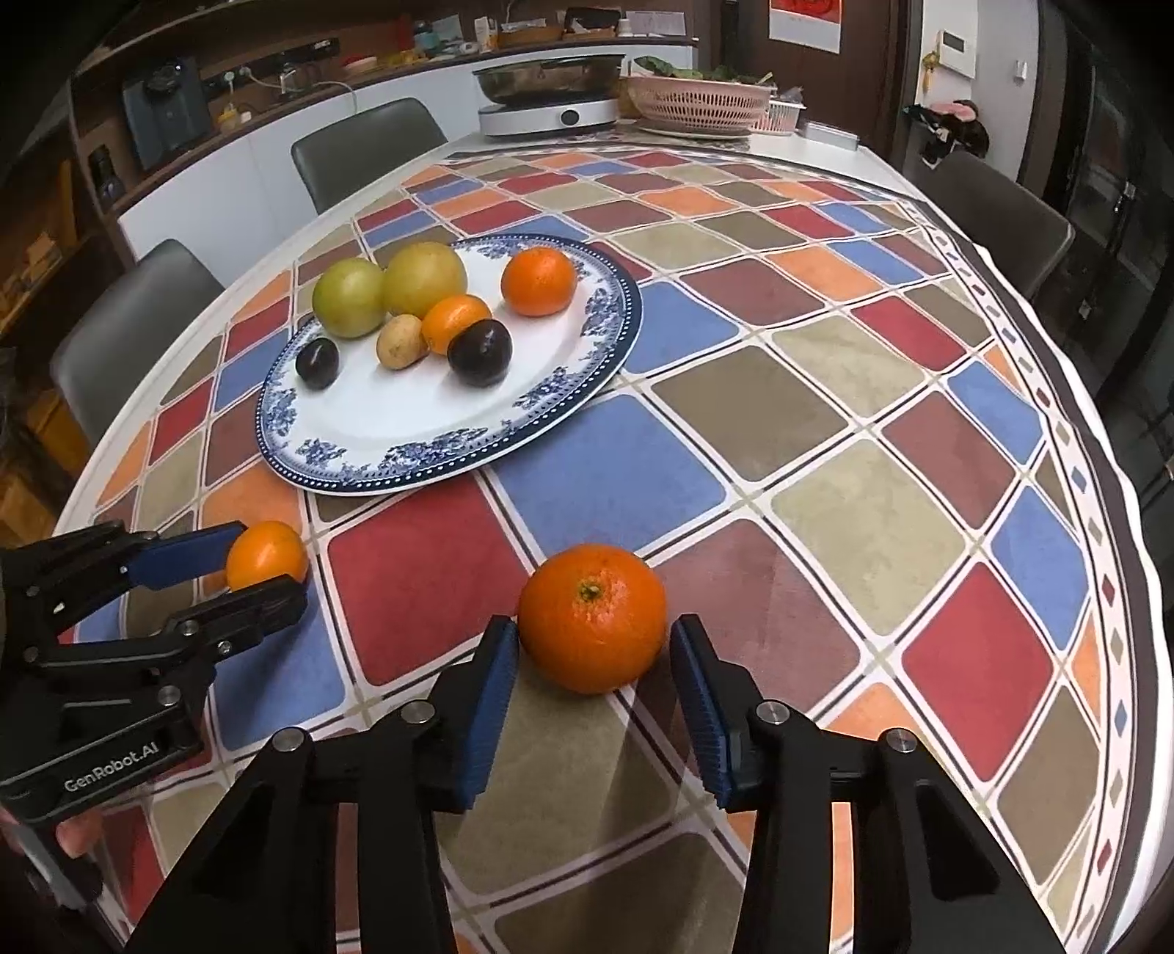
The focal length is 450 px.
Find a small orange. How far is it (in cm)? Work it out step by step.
Location: (593, 610)
Edges: (534, 660), (655, 574)
Apparent size = sqrt((655 - 534)**2 + (660 - 574)**2) = 148 px
Actual size ~ 3.9 cm
Distance from the camera = focal length * actual size / apparent size = 450 * 3.9 / 148 = 11.9 cm
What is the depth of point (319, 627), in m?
0.142
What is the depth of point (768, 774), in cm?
6.5
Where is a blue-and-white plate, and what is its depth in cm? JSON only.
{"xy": [381, 432], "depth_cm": 18.7}
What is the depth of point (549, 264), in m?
0.206
